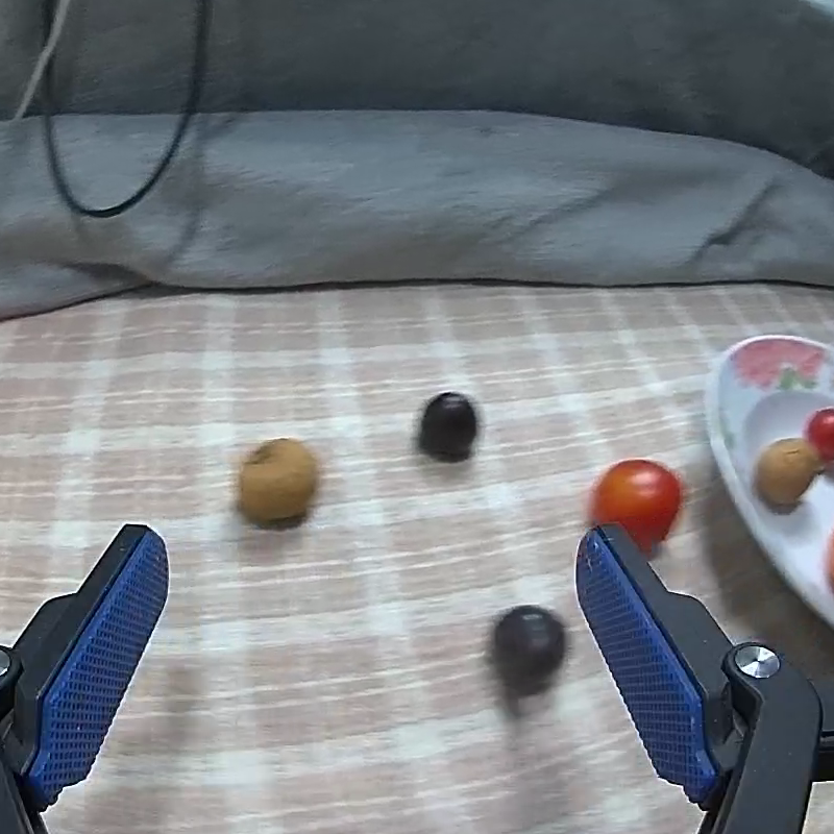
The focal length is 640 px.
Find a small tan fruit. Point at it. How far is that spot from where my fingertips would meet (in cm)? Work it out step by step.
Where the fingertips would meet: pixel (372, 529), depth ≈ 13.1 cm
Small tan fruit: pixel (277, 475), depth ≈ 18.9 cm
Ahead = object depth - fingertip depth = 18.9 - 13.1 = 5.8 cm
Right of the fingertips ≈ -2.8 cm
Down from the fingertips ≈ -0.1 cm
Distance = sqrt(ahead^2 + right^2 + down^2) = sqrt(5.8^2 + (-2.8)^2 + (-0.1)^2) = 6.4 cm
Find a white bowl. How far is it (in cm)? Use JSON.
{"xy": [763, 395], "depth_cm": 25.0}
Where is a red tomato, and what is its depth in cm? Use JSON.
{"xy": [636, 494], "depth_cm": 19.6}
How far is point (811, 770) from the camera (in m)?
0.049
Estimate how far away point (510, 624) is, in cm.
16.6
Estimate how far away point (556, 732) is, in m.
0.154
